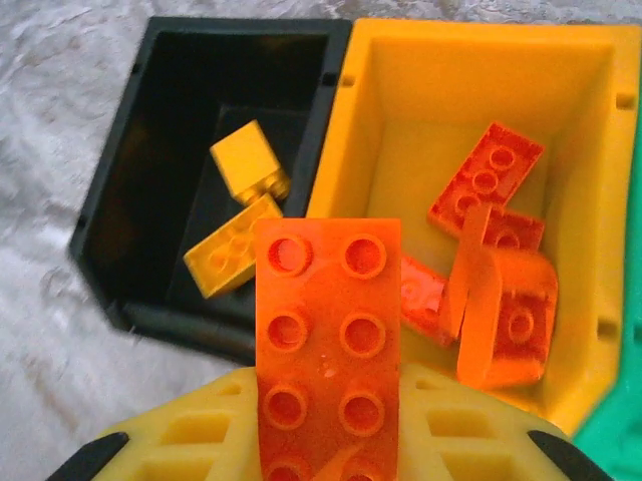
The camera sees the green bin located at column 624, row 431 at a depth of 14.2cm.
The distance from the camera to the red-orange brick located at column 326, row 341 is 7.8cm.
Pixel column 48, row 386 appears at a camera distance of 27.2cm.
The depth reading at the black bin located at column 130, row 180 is 21.7cm.
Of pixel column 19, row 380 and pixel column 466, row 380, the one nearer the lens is pixel column 466, row 380.
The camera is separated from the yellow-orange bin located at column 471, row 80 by 19.5cm.
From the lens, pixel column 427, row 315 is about 20.4cm away.
